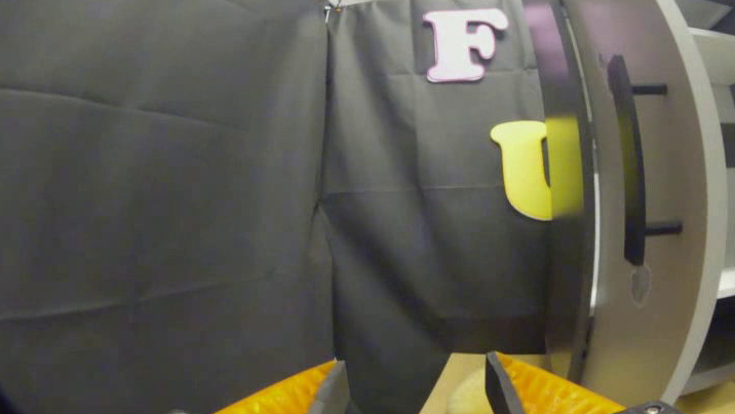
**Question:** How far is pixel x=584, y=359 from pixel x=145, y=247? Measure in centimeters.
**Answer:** Around 70.5 cm.

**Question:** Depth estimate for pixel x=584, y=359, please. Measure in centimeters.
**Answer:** Around 33.5 cm.

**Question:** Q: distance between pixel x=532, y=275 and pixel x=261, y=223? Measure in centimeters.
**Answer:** Around 67.8 cm.

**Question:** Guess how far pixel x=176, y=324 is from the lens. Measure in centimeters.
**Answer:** Around 49.7 cm.

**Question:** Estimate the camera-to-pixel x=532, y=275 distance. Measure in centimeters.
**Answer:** Around 75.0 cm.

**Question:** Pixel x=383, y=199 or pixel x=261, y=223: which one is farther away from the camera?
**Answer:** Pixel x=383, y=199.

